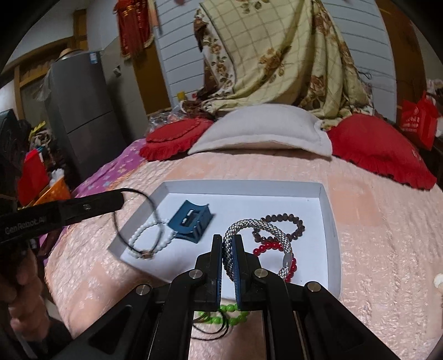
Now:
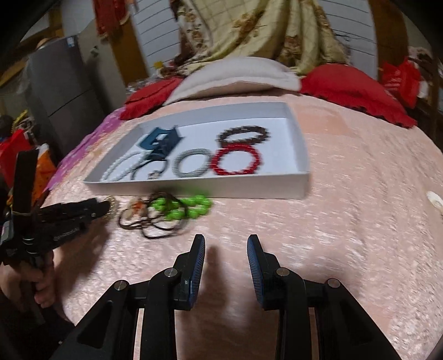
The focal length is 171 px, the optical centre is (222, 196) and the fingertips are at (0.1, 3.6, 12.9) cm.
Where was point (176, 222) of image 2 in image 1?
[216, 327]
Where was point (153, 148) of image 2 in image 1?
[184, 231]
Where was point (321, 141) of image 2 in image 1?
[352, 234]
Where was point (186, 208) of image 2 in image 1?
[226, 318]
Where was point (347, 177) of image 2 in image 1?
[369, 282]
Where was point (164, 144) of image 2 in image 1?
[195, 225]
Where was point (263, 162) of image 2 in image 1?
[298, 268]
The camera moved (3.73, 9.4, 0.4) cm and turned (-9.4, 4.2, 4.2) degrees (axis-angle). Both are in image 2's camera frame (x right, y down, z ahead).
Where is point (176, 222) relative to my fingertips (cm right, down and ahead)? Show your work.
In image 1: (216, 327)
Lens distortion: too large to triangulate
Depth by eye ≈ 16.8 cm
Right of the camera ≈ -4.7 cm
Down from the camera ≈ 2.6 cm
From the fingertips = (right, down, depth) - fingertips = (-4.7, 2.6, 16.8) - (0.1, 3.6, 12.9) = (-4.8, -1.0, 3.9) cm
Is that point where the fingertips would close? no
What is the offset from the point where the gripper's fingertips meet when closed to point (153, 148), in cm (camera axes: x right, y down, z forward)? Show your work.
In image 1: (184, 231)
Lens distortion: too large to triangulate
Depth by eye ≈ 24.7 cm
Right of the camera ≈ -10.9 cm
Down from the camera ≈ -7.6 cm
From the fingertips = (right, down, depth) - fingertips = (-10.9, -7.6, 24.7) - (0.1, 3.6, 12.9) = (-11.0, -11.2, 11.8) cm
Is that point where the fingertips would close? no
